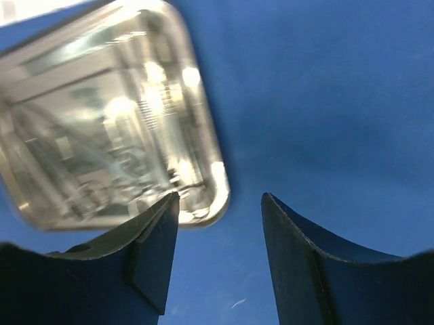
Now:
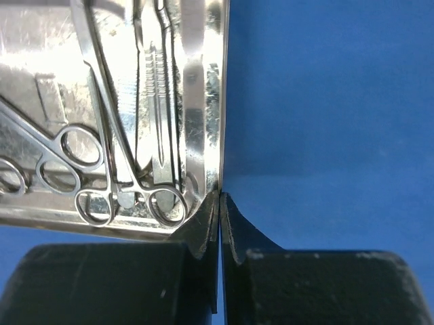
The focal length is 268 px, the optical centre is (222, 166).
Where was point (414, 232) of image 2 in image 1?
out of view
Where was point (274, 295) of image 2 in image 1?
on the gripper
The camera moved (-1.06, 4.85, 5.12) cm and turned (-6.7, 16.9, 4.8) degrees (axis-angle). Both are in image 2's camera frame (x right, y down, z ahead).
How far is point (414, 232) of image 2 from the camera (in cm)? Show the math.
In image 1: out of view, so can't triangulate
Estimated depth ≈ 17.8 cm
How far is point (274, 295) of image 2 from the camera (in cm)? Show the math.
In image 1: it moves with the camera, so can't triangulate
Estimated depth ≈ 3.0 cm
